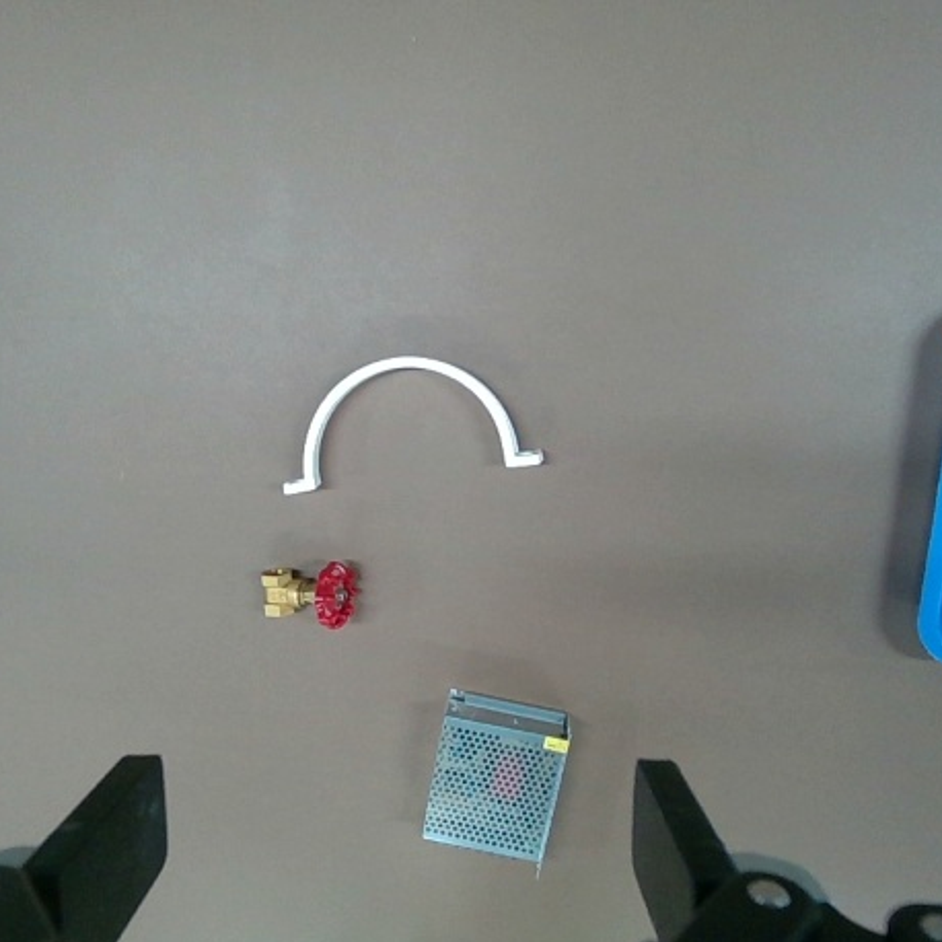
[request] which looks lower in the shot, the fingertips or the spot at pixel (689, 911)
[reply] The spot at pixel (689, 911).
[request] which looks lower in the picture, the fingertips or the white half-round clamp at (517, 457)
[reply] The fingertips.
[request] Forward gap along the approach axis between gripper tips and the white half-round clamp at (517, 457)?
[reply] 43.4 cm.
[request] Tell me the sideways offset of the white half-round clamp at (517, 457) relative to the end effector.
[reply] Right by 6.0 cm.
